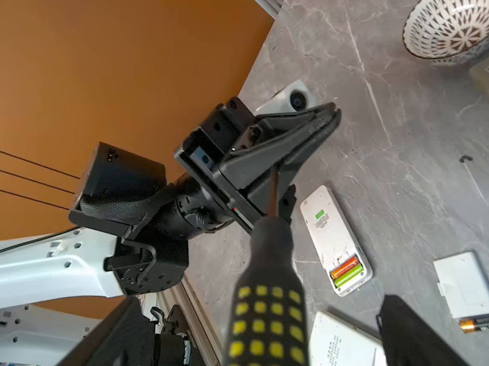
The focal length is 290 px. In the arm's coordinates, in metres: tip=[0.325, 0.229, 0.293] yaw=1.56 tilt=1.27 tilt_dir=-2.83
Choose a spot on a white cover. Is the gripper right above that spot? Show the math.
White cover: pixel (464, 283)
Going straight down, the gripper lands at: (257, 310)
Offset right in the picture ~ 0.005 m
Offset up in the picture ~ 0.053 m
Picture right, in the arm's axes = (cos(yaw), sin(yaw)) = (cos(1.56), sin(1.56)) = (0.011, 1.000)
Picture up, in the arm's axes = (-sin(yaw), cos(yaw)) = (-1.000, 0.011)
Move = offset right * picture right + offset up * picture up = 0.005 * (0.011, 1.000) + 0.053 * (-1.000, 0.011) = (-0.053, 0.006) m
New position = tip + move = (0.325, 0.229) + (-0.053, 0.006) = (0.272, 0.235) m
Distance to move = sqrt((-0.053)**2 + 0.006**2) = 0.053 m
Lined up (within 0.02 m)? 0.053 >= 0.02, so no
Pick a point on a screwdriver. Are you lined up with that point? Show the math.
Screwdriver: pixel (268, 319)
Going straight down, the gripper lands at: (257, 310)
Offset right in the picture ~ 0.014 m
Offset up in the picture ~ -0.006 m
Picture right, in the arm's axes = (cos(yaw), sin(yaw)) = (cos(1.56), sin(1.56)) = (0.011, 1.000)
Picture up, in the arm's axes = (-sin(yaw), cos(yaw)) = (-1.000, 0.011)
Move = offset right * picture right + offset up * picture up = 0.014 * (0.011, 1.000) + (-0.006) * (-1.000, 0.011) = (0.006, 0.014) m
New position = tip + move = (0.325, 0.229) + (0.006, 0.014) = (0.331, 0.243) m
Distance to move = sqrt(0.006**2 + 0.014**2) = 0.015 m
Lined up (within 0.02 m)? 0.015 < 0.02, so yes
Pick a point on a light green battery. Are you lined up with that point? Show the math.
Light green battery: pixel (349, 276)
Going straight down, the gripper lands at: (257, 310)
Offset right in the picture ~ -0.112 m (measured parallel to the ground, though from here the point appears right of the landing spot)
Offset up in the picture ~ 0.082 m
Picture right, in the arm's axes = (cos(yaw), sin(yaw)) = (cos(1.56), sin(1.56)) = (0.011, 1.000)
Picture up, in the arm's axes = (-sin(yaw), cos(yaw)) = (-1.000, 0.011)
Move = offset right * picture right + offset up * picture up = -0.112 * (0.011, 1.000) + 0.082 * (-1.000, 0.011) = (-0.083, -0.111) m
New position = tip + move = (0.325, 0.229) + (-0.083, -0.111) = (0.242, 0.118) m
Distance to move = sqrt((-0.083)**2 + (-0.111)**2) = 0.139 m
Lined up (within 0.02 m)? 0.139 >= 0.02, so no
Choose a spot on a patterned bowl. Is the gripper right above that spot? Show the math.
Patterned bowl: pixel (431, 28)
Going straight down, the gripper lands at: (257, 310)
Offset right in the picture ~ 0.091 m
Offset up in the picture ~ 0.337 m
Picture right, in the arm's axes = (cos(yaw), sin(yaw)) = (cos(1.56), sin(1.56)) = (0.011, 1.000)
Picture up, in the arm's axes = (-sin(yaw), cos(yaw)) = (-1.000, 0.011)
Move = offset right * picture right + offset up * picture up = 0.091 * (0.011, 1.000) + 0.337 * (-1.000, 0.011) = (-0.336, 0.095) m
New position = tip + move = (0.325, 0.229) + (-0.336, 0.095) = (-0.011, 0.324) m
Distance to move = sqrt((-0.336)**2 + 0.095**2) = 0.349 m
Lined up (within 0.02 m)? 0.349 >= 0.02, so no
